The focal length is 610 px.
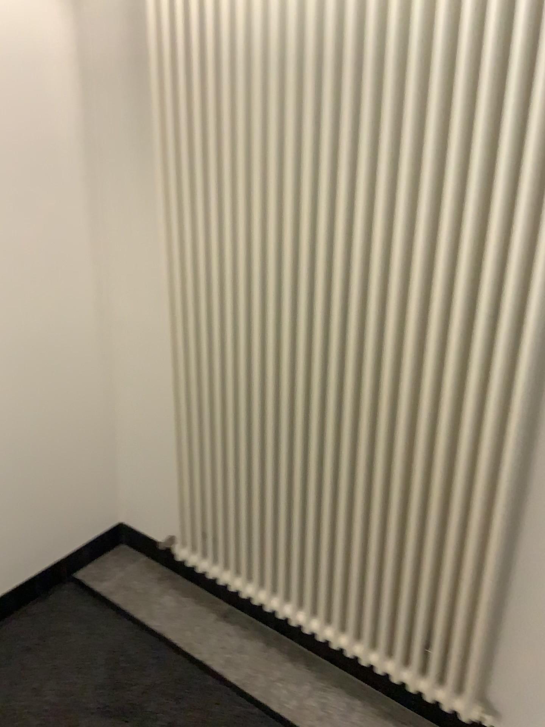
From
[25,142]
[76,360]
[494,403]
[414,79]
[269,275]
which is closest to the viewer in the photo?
[414,79]

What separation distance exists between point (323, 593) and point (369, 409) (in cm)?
60

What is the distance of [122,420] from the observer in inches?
84.6

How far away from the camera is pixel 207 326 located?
65.0 inches

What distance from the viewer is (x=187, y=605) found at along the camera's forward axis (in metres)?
2.02

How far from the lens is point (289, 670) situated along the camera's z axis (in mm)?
1775

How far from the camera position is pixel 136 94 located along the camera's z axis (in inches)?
66.5

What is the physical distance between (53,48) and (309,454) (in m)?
1.34

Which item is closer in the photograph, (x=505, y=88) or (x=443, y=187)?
(x=505, y=88)

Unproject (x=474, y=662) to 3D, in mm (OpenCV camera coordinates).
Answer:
(483, 730, 1445)

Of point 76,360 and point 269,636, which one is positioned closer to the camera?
point 269,636

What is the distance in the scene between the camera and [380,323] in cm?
134

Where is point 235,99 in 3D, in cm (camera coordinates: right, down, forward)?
(-8, -59, 139)

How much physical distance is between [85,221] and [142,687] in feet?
4.60

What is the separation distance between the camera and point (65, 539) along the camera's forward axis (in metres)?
2.12

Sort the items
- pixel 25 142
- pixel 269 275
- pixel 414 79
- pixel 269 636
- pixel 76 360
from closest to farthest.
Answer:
pixel 414 79
pixel 269 275
pixel 25 142
pixel 269 636
pixel 76 360

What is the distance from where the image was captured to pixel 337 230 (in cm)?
133

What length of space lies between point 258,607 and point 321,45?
5.16ft

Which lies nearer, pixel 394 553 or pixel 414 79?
pixel 414 79

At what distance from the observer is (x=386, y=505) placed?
147cm

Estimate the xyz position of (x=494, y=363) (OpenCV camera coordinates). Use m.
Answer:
(0.44, 0.02, 1.20)

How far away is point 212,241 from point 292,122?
378 mm

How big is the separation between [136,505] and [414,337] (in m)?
1.36
